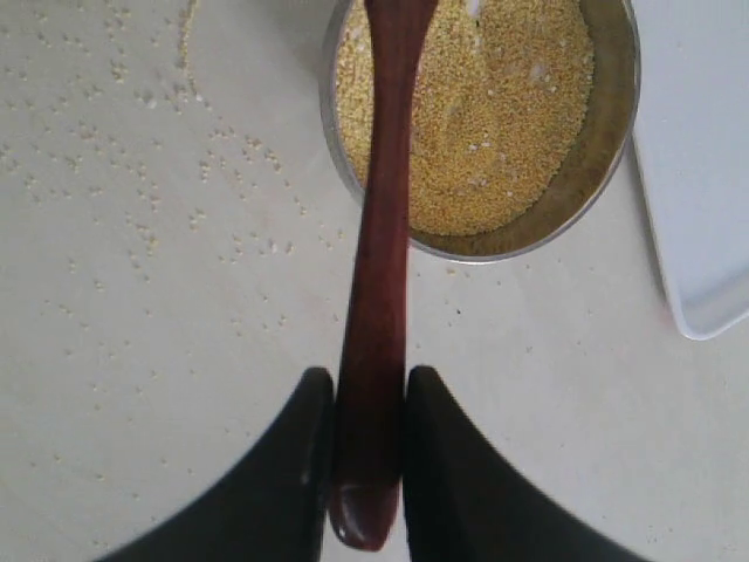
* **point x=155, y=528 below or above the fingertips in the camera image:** Below
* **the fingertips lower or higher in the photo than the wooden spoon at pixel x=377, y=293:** Lower
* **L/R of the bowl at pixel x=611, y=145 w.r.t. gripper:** Right
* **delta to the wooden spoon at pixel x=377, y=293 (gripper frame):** Right: 0.2cm; up: 2.7cm; back: 0.1cm
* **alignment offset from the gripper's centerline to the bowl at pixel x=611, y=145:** Right: 10.7cm; up: 2.8cm
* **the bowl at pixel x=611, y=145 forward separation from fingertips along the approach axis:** 15.3cm
